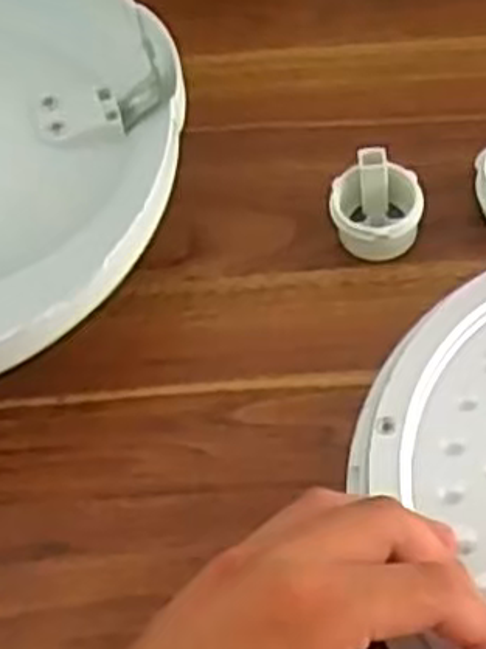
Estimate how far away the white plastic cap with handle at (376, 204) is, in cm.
39.7
